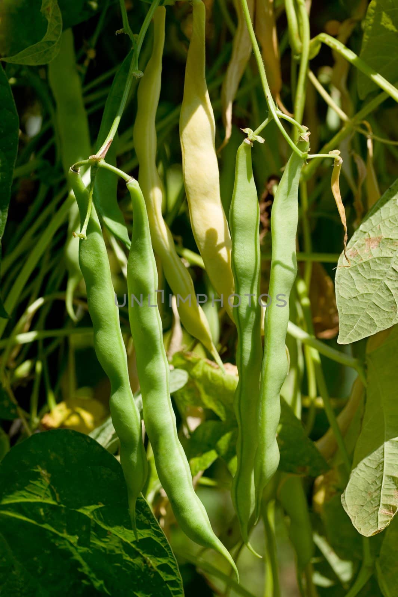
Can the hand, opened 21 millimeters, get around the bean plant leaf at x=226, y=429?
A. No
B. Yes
A. No
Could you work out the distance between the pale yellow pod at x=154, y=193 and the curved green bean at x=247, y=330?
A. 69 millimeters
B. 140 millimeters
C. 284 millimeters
A. 69 millimeters
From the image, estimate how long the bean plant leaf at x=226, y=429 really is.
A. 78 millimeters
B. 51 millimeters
A. 78 millimeters
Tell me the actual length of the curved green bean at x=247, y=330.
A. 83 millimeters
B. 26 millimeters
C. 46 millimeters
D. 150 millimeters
D. 150 millimeters
